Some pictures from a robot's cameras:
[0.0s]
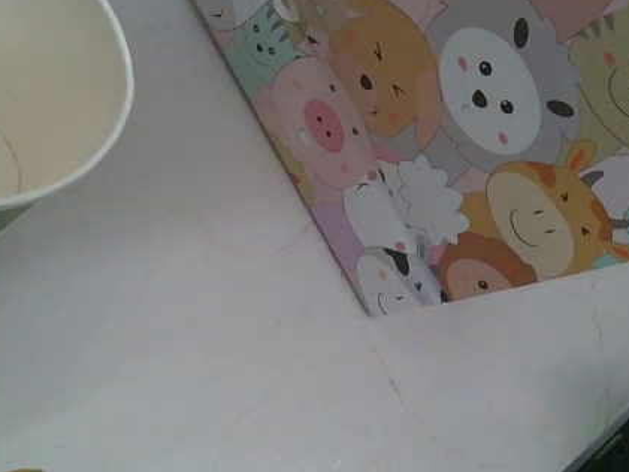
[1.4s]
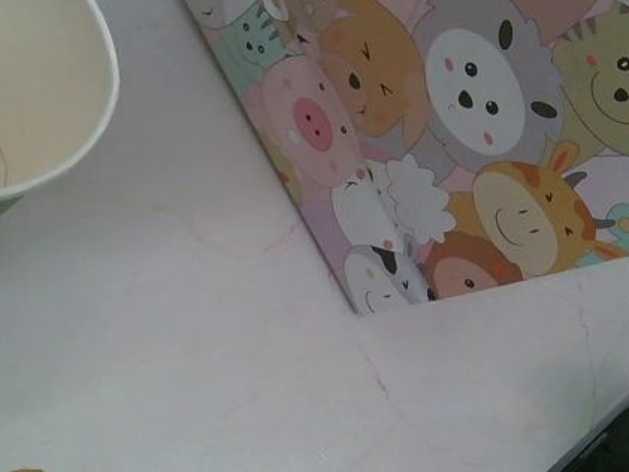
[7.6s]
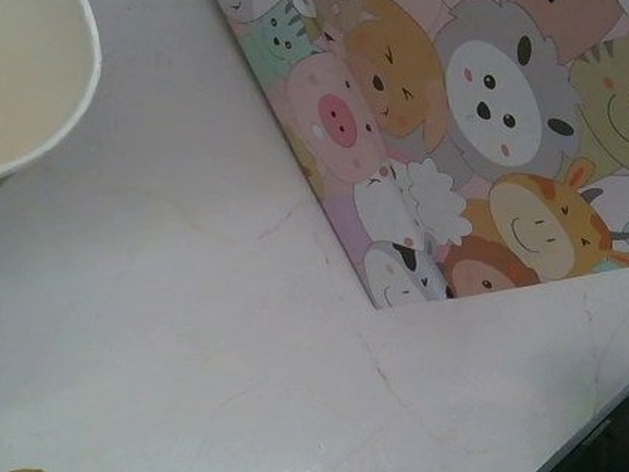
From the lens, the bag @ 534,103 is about 0.224m away.
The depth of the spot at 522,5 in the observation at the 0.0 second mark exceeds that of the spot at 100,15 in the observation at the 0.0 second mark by 0.034m.
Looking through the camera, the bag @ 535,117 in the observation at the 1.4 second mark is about 0.225m away.
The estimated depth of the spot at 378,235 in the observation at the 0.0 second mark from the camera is 0.316m.
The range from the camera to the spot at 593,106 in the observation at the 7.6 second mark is 0.207m.
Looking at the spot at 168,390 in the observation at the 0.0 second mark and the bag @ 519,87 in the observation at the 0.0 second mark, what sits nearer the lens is the bag @ 519,87 in the observation at the 0.0 second mark.
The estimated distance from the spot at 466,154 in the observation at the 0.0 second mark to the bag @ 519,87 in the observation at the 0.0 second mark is 0.041m.
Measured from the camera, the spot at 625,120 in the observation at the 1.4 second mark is 0.202m away.
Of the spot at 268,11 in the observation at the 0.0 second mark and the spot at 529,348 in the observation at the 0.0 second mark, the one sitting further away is the spot at 529,348 in the observation at the 0.0 second mark.
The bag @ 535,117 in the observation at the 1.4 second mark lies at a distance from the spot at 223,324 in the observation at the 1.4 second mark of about 0.176m.
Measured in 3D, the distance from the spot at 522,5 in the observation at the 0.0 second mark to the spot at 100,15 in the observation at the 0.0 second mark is 0.142m.
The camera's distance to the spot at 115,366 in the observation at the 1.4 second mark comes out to 0.264m.
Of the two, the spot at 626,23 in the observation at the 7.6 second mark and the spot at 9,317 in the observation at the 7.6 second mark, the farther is the spot at 9,317 in the observation at the 7.6 second mark.
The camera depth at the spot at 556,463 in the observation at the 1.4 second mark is 0.428m.
